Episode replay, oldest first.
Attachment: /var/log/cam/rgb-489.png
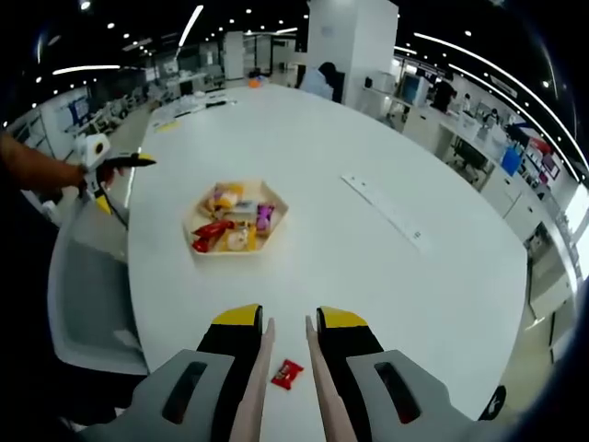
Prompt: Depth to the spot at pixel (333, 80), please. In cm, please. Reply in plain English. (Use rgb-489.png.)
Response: The spot at pixel (333, 80) sits 219.0cm from the camera.

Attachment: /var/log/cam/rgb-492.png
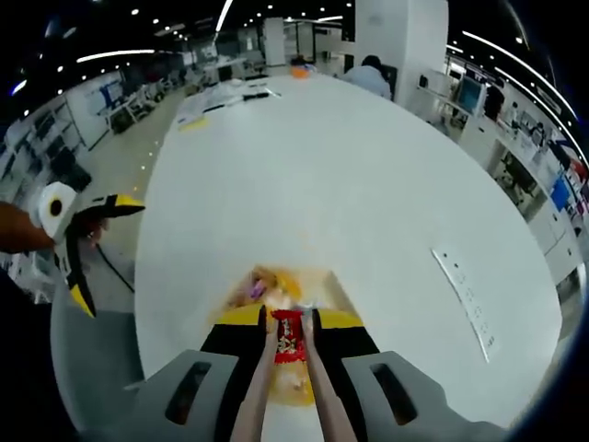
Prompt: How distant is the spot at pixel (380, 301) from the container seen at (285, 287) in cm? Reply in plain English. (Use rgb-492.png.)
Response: Between the container seen at (285, 287) and the spot at pixel (380, 301), the distance is 15.1cm.

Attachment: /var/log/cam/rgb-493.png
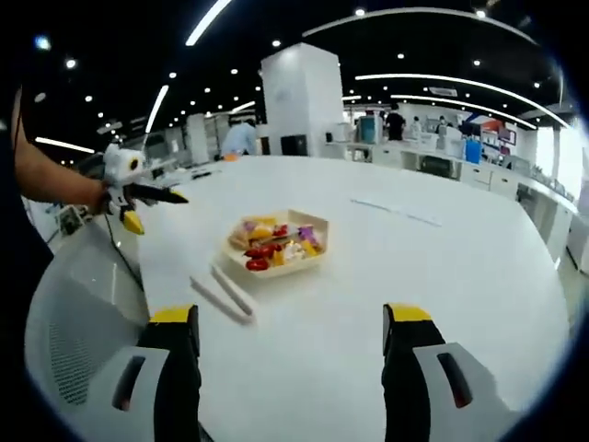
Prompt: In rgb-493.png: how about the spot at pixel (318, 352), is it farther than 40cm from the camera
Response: no

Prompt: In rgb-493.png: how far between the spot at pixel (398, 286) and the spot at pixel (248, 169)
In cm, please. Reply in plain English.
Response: The actual distance between the spot at pixel (398, 286) and the spot at pixel (248, 169) is close to 111.9cm.

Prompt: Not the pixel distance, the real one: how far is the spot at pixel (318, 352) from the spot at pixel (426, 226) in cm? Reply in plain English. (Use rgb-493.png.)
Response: The segment joining the spot at pixel (318, 352) and the spot at pixel (426, 226) has a length of 39.2cm.

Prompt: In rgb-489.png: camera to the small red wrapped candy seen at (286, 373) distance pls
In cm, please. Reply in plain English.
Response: The small red wrapped candy seen at (286, 373) lies at roughly 21.1cm from the camera.

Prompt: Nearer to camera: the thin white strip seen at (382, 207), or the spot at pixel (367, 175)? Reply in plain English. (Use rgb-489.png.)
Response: Of the spot at pixel (367, 175) and the thin white strip seen at (382, 207), the one nearer the lens is the thin white strip seen at (382, 207).

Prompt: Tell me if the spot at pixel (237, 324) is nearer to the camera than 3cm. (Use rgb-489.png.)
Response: no

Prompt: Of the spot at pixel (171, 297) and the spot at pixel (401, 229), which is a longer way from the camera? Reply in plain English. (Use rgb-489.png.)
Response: Of the spot at pixel (171, 297) and the spot at pixel (401, 229), the camera is farther from the spot at pixel (401, 229).

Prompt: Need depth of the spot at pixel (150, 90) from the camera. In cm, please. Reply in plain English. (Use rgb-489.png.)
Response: From where the picture was taken, the spot at pixel (150, 90) is about 350.9cm away.

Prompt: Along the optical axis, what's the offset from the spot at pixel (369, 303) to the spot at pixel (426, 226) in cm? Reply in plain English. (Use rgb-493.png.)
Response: The additional distance from the camera to the spot at pixel (426, 226), beyond the spot at pixel (369, 303), is 15.7cm.

